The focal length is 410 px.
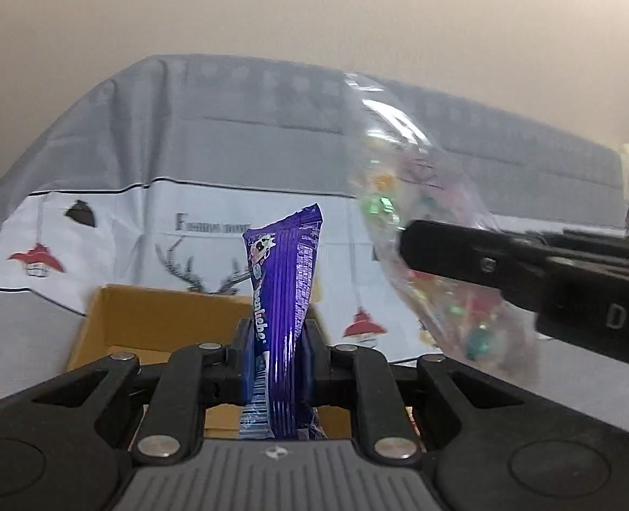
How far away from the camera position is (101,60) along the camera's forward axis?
72.3 cm

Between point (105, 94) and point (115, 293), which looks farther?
point (105, 94)

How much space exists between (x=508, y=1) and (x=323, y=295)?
937mm

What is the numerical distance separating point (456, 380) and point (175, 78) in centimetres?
72.9

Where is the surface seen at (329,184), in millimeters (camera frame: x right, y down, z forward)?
(28, -131, 741)

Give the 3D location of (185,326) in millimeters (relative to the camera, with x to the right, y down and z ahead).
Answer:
(-168, 95, 507)

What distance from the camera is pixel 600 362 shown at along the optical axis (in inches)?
28.09

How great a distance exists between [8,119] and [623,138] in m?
1.902

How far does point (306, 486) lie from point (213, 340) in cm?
49.7

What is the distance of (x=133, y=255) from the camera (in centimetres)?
59.4

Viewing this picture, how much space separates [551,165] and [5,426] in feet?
3.791

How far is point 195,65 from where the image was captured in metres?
0.676

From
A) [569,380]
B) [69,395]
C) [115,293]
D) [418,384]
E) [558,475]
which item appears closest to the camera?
[558,475]

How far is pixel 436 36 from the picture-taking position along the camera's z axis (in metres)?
0.856

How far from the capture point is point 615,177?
103.1 cm

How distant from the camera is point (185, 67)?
669mm

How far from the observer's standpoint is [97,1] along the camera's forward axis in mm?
664

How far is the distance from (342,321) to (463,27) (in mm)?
785

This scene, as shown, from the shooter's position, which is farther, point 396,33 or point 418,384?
point 396,33

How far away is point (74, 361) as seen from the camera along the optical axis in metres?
0.340

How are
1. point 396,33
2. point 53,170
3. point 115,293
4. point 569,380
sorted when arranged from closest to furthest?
point 115,293 < point 53,170 < point 569,380 < point 396,33

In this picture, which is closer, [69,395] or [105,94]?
[69,395]

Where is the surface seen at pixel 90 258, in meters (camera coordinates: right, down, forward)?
(-0.310, 0.007, 0.498)
